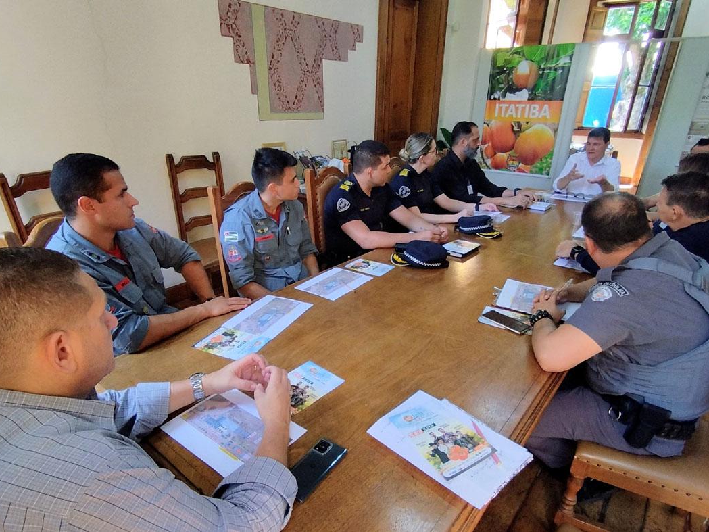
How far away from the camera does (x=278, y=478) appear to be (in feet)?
2.06

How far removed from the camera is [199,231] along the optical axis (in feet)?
9.82

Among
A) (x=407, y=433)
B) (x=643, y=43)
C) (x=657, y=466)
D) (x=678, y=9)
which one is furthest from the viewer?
(x=678, y=9)

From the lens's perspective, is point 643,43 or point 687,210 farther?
point 643,43

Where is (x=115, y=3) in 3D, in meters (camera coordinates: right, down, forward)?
(-1.38, -1.52, 2.21)

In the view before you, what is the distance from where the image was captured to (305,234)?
203 cm

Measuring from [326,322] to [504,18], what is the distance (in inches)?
216

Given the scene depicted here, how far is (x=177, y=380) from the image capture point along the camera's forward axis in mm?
943

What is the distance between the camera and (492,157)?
4.60 m

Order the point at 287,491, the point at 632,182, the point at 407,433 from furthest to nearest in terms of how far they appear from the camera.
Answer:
the point at 632,182 > the point at 407,433 > the point at 287,491

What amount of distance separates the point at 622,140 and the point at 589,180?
3.60m

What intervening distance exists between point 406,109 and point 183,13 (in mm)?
2759

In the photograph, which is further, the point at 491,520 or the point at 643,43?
the point at 643,43

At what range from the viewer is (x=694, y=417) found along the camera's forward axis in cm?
108

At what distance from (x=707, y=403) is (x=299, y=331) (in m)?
1.20

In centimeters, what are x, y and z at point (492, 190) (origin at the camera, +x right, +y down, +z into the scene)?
(121, -66, 333)

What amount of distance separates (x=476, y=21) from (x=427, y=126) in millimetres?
1221

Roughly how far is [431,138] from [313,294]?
1776 millimetres

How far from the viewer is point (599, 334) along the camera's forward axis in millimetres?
999

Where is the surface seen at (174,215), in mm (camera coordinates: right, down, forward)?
(-1301, -361, 2764)

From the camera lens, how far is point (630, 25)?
5.50 metres

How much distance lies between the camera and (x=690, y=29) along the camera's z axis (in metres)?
4.36

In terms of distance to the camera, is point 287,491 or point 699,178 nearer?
point 287,491
